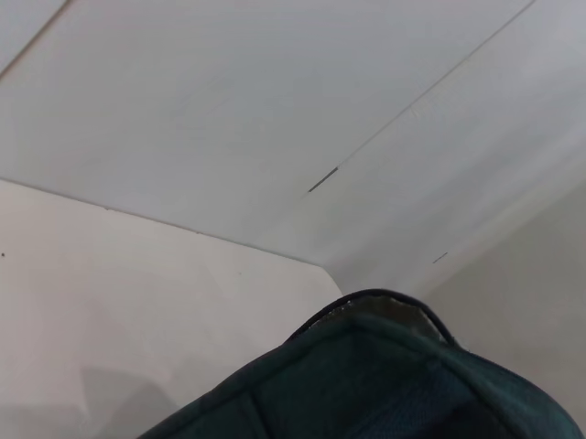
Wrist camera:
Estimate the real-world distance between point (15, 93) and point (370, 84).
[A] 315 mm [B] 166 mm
A
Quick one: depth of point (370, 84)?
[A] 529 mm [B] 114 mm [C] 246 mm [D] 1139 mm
A
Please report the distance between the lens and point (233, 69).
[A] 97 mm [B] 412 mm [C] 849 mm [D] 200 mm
B
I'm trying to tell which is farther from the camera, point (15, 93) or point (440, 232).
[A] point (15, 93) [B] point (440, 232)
B
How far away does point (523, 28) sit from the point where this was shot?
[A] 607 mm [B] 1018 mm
A
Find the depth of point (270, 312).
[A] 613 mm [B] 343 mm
A
